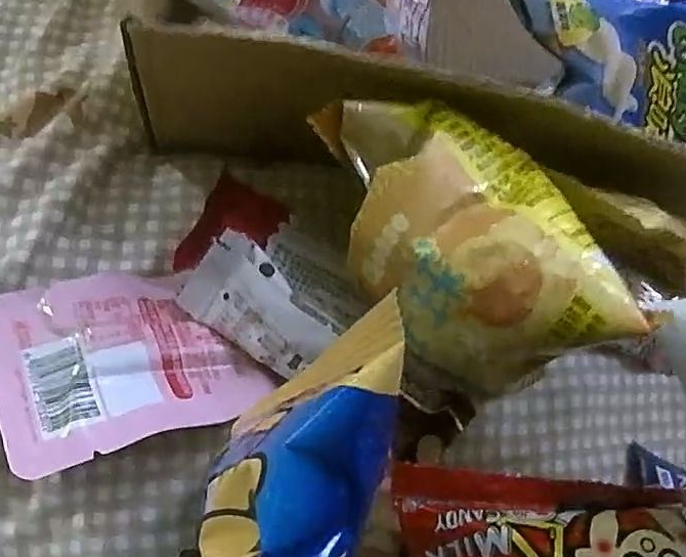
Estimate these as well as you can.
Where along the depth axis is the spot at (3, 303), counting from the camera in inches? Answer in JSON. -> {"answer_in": 6.5}
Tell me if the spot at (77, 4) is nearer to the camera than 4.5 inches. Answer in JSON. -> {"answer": false}
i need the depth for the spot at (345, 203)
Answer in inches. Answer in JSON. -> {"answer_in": 8.4}
